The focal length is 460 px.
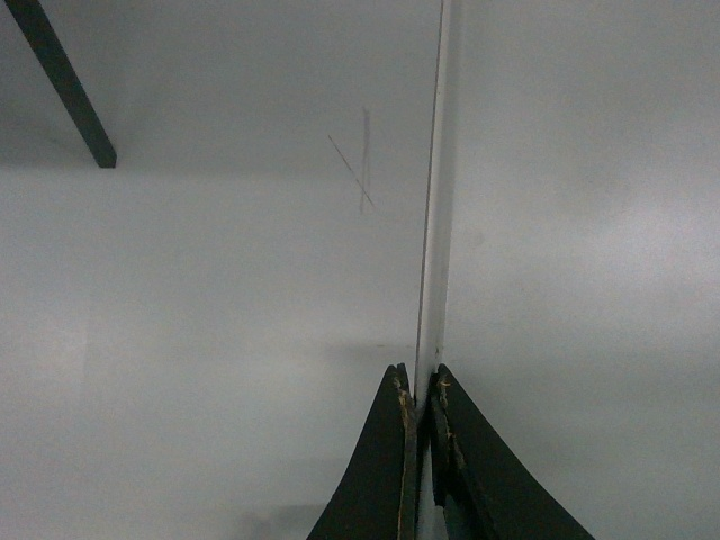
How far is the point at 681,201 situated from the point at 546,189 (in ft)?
0.133

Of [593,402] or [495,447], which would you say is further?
[593,402]

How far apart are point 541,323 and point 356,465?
6.1 centimetres

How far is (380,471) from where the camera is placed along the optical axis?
0.226 ft

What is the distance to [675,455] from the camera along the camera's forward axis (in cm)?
11.0

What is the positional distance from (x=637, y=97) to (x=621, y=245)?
0.130ft

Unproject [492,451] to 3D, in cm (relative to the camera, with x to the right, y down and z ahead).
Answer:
(2.0, 2.8, 7.3)

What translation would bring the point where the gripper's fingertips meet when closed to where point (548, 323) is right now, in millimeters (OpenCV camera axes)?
(34, -12, 8)

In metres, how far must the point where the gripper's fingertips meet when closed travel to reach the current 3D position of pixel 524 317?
0.033

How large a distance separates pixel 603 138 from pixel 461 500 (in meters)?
0.093

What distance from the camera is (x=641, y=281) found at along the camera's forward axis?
11.3 centimetres

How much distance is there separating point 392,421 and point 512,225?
0.200 ft

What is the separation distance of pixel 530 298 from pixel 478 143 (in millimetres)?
43

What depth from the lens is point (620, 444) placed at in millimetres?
106

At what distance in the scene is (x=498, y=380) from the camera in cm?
11.1

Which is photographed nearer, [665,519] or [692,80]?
[665,519]

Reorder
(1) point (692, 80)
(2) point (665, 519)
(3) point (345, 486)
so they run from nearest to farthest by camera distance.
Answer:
(3) point (345, 486)
(2) point (665, 519)
(1) point (692, 80)

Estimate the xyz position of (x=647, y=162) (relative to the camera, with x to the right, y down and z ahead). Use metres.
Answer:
(0.072, -0.031, 0.117)

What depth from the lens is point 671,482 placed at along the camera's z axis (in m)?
0.107

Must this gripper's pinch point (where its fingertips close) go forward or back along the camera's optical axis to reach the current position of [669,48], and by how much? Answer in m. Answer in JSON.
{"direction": "forward", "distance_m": 0.024}

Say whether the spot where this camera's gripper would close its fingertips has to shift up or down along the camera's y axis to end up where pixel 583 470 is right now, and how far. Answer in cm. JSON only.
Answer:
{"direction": "down", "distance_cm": 2.2}

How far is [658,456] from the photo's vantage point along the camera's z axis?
0.355 ft

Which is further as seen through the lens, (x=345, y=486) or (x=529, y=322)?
(x=529, y=322)

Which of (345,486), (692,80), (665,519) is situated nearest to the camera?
(345,486)

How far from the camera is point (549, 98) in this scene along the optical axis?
4.56 inches

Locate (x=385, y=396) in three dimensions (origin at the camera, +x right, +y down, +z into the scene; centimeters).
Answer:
(0.3, 2.2, 8.5)

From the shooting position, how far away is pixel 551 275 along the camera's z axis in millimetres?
110
